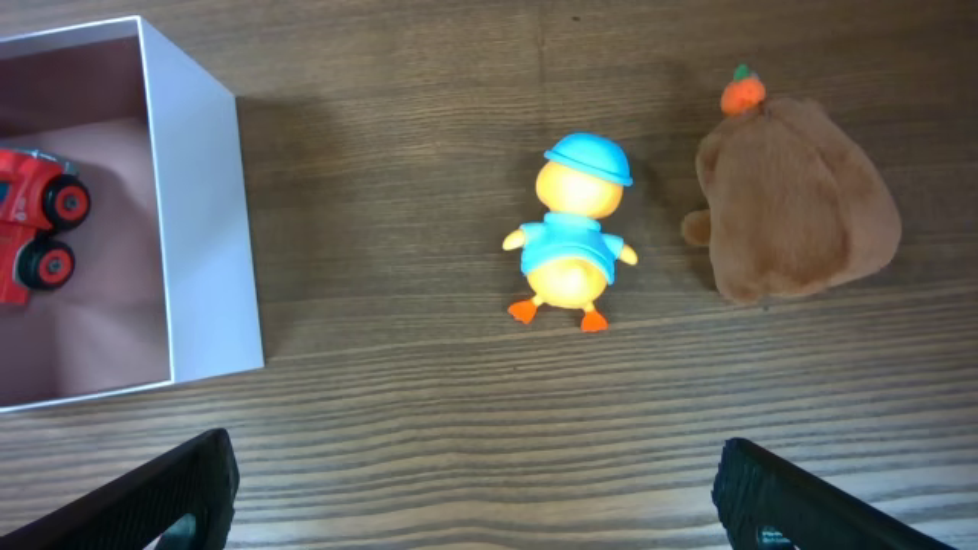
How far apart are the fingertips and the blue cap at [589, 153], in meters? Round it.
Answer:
0.22 meters
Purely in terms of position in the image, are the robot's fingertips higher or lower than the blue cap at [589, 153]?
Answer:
lower
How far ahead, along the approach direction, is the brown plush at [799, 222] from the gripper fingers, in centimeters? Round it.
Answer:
16 centimeters
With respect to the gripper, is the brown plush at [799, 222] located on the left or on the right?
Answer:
right
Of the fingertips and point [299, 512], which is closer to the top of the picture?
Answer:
the fingertips
